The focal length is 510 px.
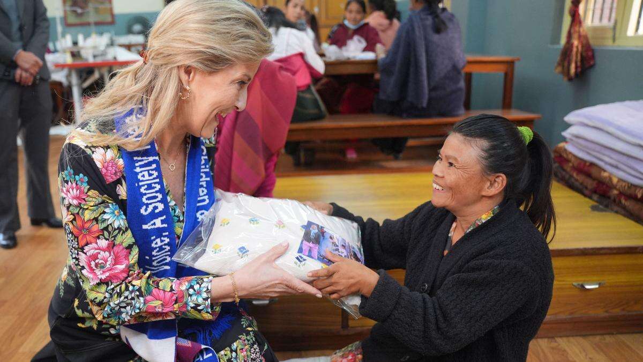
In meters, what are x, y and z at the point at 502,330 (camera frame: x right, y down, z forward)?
(0.40, 0.33, 1.12)

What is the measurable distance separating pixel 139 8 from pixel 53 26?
1509mm

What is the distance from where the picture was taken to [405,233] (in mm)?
1382

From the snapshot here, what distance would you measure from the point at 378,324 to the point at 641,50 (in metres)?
1.94

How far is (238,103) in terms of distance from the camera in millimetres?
1146

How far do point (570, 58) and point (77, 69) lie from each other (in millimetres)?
4398

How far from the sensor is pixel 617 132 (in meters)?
1.92

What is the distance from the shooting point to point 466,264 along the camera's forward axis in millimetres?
1105

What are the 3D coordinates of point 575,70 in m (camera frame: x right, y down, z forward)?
(1.42, -0.62, 2.83)

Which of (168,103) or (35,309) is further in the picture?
(35,309)

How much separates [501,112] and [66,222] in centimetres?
296

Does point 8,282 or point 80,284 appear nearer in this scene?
point 80,284

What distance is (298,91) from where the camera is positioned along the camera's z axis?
3.19 m

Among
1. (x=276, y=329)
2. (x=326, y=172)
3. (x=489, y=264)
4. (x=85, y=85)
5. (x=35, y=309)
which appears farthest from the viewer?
(x=85, y=85)

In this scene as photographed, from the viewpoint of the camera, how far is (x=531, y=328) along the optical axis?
1.14 m

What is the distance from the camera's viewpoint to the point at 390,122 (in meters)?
3.23

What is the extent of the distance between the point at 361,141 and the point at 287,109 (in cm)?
286

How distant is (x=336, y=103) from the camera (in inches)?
171

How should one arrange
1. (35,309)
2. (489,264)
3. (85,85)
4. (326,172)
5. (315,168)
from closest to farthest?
(489,264) < (35,309) < (326,172) < (315,168) < (85,85)

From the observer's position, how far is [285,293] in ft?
3.63

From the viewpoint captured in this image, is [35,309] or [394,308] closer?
[394,308]

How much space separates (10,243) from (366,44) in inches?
136

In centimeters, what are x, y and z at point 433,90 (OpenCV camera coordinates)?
(73, -59, 332)
